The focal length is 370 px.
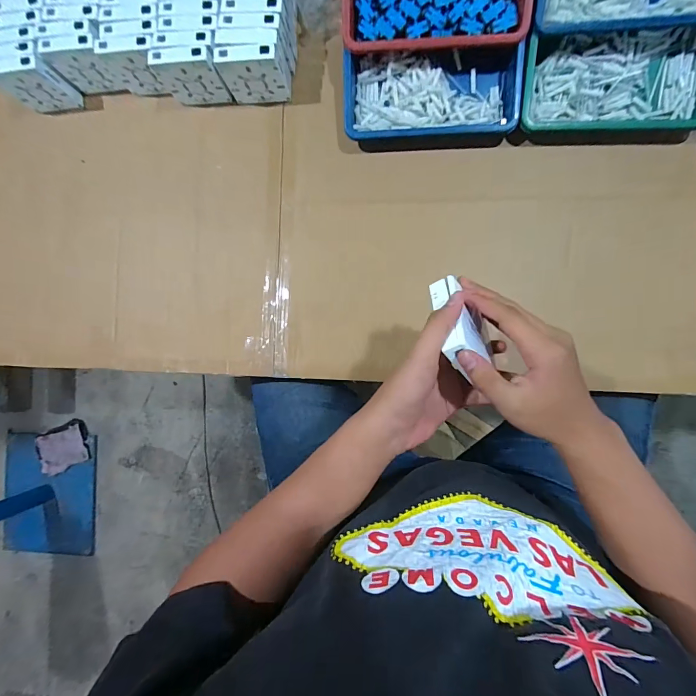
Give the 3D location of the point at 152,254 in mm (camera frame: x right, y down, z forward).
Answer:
(-323, -153, 607)

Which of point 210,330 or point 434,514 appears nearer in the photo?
point 434,514

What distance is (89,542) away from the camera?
1358 mm

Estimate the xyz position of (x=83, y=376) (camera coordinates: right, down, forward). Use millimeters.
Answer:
(-976, 106, 1362)

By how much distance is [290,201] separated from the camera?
56.7 centimetres

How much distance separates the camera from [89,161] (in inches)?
23.97

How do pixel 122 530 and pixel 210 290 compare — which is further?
pixel 122 530

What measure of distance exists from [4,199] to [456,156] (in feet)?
2.41

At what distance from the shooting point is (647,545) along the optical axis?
29.9cm

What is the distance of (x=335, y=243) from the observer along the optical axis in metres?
0.57

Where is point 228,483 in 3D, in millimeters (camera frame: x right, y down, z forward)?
(-430, 484, 1319)

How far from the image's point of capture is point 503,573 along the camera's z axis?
0.828ft

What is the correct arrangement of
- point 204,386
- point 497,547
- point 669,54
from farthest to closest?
point 204,386 > point 669,54 > point 497,547

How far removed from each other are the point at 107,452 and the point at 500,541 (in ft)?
4.93

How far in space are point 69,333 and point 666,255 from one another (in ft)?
2.89

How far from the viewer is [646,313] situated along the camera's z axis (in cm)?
49.6

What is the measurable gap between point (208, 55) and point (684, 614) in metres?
0.78

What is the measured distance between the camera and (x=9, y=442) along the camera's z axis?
1426mm

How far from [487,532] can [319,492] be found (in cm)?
14.3

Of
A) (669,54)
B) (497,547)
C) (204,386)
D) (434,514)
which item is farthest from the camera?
(204,386)

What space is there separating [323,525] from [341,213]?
43.9 centimetres

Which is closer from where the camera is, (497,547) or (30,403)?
(497,547)

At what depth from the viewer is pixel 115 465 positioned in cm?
135.9
